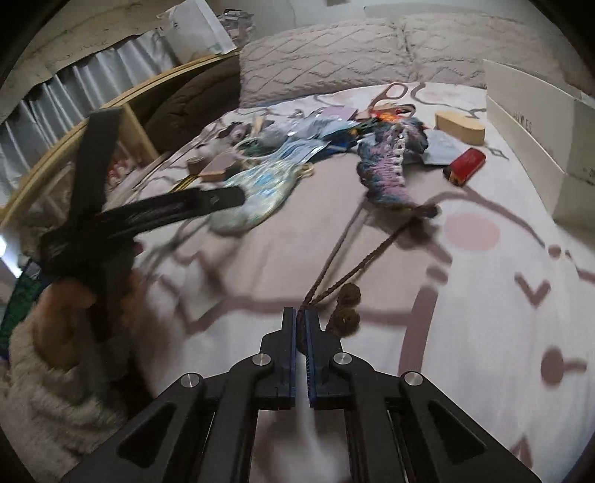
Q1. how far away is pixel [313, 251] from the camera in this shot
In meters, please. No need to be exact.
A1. 0.17 m

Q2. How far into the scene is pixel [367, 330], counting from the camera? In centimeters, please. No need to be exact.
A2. 11 cm

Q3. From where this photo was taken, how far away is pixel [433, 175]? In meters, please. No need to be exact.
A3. 0.19 m

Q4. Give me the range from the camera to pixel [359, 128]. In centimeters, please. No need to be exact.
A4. 29 cm

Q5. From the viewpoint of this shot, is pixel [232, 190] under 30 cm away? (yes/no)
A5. Yes

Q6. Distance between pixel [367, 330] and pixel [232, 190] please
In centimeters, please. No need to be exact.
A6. 15 cm

